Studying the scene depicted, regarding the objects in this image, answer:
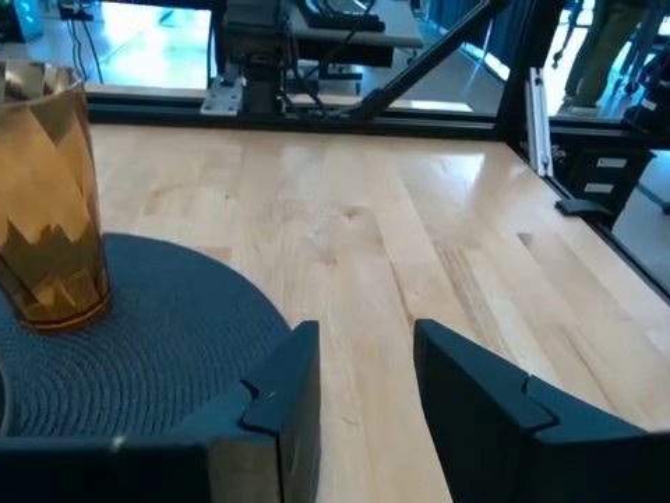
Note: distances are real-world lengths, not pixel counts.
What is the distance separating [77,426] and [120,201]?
25.9 cm

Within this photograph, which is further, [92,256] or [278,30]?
[278,30]

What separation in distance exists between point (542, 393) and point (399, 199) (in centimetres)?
44.4

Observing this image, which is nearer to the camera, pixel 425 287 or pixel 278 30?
pixel 425 287

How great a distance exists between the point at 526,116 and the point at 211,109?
1.447 ft

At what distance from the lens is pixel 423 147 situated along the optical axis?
632 millimetres

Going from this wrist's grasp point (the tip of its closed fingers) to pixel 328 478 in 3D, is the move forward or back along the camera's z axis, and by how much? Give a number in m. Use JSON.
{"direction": "forward", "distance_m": 0.131}

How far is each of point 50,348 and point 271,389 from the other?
282 millimetres

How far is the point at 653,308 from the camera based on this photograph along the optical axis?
38.6 centimetres

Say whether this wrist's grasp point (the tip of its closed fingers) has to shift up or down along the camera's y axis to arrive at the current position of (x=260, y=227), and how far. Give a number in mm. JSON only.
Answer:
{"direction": "up", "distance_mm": 44}

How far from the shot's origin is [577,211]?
505 mm

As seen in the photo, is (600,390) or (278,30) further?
(278,30)

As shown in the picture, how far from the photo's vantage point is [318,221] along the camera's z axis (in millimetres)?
450

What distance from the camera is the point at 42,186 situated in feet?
0.796

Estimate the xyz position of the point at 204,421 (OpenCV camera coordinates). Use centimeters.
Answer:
(-1.8, 2.3, 6.1)

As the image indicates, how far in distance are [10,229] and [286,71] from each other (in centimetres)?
47.1

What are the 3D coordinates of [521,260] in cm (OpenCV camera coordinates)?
(17.4, 0.8, 42.7)

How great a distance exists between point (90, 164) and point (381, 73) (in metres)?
0.798

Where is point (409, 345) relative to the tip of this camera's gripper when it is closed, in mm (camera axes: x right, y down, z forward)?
(46, 47, 215)

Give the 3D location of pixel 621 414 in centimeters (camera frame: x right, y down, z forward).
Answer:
(18.5, 10.5, 29.4)

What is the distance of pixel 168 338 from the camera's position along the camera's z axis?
30.4cm

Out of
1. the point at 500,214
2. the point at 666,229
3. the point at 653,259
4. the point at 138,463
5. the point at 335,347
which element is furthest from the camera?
the point at 666,229

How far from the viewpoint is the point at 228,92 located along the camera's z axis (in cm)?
67.0

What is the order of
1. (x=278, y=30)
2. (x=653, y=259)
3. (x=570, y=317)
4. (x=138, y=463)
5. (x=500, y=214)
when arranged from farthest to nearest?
(x=653, y=259) → (x=278, y=30) → (x=500, y=214) → (x=570, y=317) → (x=138, y=463)

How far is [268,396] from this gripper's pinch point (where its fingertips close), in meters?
0.046

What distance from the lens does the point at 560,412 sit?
0.205 ft

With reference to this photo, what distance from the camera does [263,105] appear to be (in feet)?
2.087
